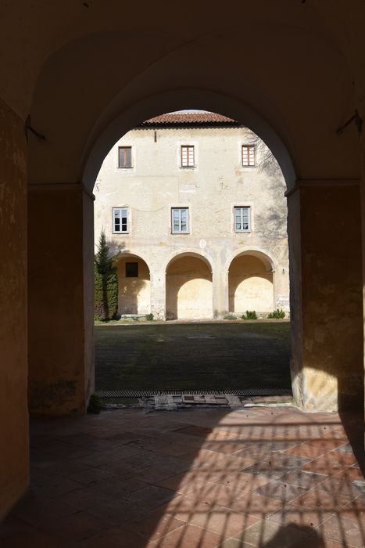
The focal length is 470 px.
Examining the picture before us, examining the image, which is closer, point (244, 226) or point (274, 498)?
point (274, 498)

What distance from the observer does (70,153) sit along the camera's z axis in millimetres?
6445

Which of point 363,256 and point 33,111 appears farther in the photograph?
point 33,111

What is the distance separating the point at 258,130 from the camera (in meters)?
7.41

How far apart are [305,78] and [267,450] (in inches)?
178

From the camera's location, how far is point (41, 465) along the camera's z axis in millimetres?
4516

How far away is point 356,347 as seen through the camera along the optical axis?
6.42 m

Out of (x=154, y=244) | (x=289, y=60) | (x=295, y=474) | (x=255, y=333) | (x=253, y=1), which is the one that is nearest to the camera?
(x=295, y=474)

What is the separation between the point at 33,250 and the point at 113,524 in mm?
4140

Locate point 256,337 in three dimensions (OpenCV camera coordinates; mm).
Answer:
(2502, 2146, 15930)

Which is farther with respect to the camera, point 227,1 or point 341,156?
point 341,156

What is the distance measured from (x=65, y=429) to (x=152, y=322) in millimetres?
19042

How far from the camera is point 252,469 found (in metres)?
4.35

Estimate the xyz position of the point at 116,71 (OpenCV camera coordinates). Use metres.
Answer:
(-0.82, -2.52, 5.90)

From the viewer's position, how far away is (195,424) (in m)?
5.84

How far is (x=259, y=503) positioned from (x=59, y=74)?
206 inches

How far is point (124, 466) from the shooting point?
14.6ft

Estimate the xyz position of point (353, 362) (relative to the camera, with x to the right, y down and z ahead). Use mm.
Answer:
(2324, 1194, 6418)

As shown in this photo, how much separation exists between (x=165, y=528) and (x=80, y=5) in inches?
170

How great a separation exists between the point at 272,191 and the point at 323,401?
20450mm

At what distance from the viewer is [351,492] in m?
3.82

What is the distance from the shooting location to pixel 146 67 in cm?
590

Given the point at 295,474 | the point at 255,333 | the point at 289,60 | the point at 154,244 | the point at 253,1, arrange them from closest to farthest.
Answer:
the point at 295,474
the point at 253,1
the point at 289,60
the point at 255,333
the point at 154,244
